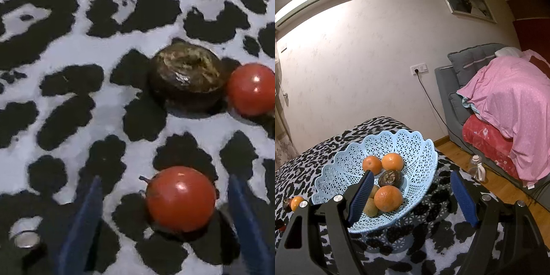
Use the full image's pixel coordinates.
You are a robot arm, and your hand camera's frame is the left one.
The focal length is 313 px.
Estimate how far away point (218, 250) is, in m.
0.120
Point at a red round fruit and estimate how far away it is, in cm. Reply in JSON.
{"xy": [180, 198], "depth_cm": 11.2}
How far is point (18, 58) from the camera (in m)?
0.169
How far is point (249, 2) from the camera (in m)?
0.237
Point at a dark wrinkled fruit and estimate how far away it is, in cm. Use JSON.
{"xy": [187, 79], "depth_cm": 15.5}
